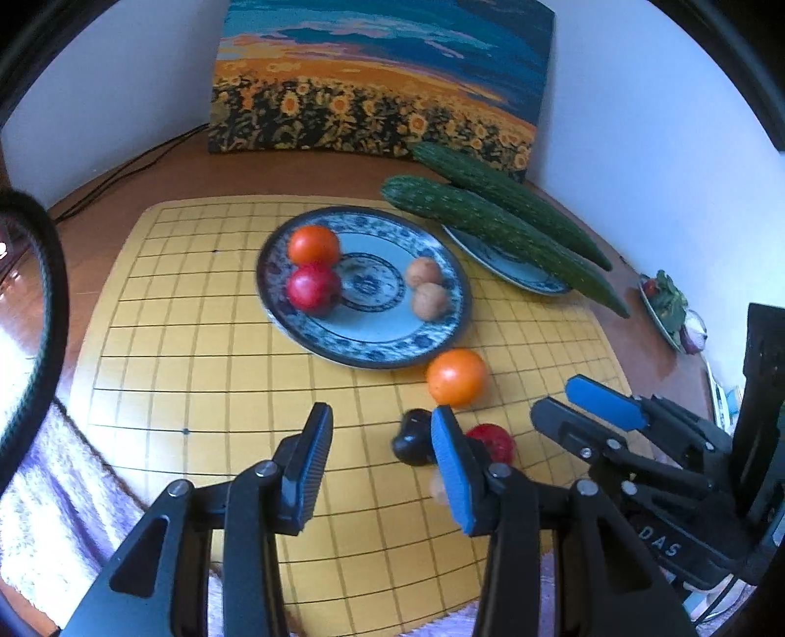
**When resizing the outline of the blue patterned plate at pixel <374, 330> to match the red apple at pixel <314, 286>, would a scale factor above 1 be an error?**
Yes

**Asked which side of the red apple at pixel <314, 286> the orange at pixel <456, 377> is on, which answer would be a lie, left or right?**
Left

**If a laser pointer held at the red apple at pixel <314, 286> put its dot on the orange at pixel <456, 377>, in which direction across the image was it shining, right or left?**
Right

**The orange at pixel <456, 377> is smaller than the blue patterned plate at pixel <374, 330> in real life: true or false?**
True

